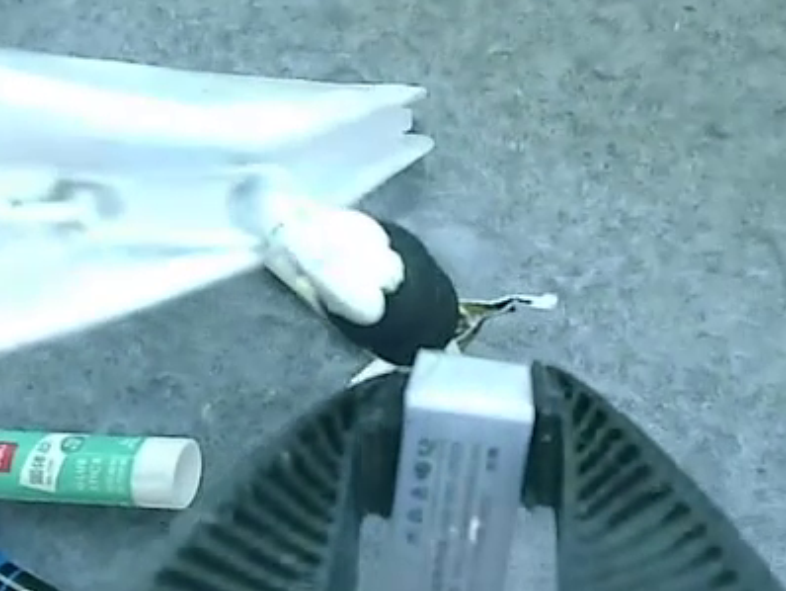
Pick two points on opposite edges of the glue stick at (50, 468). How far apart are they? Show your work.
Physical size ≈ 1.9 cm
Edges: (49, 501), (52, 434)
Size in the image = √((52 − 49)² + (501 − 434)²) = 67 px
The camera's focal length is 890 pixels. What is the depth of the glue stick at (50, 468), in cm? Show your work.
Depth = focal length × physical size / size in the image = 890 × 1.9 / 67 = 25.2 cm
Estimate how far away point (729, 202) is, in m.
0.275
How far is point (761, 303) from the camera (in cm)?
26.6
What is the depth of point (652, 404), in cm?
26.0
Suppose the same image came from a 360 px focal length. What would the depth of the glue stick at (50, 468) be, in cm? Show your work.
Depth = focal length × physical size / size in the image = 360 × 1.9 / 67 = 10.2 cm
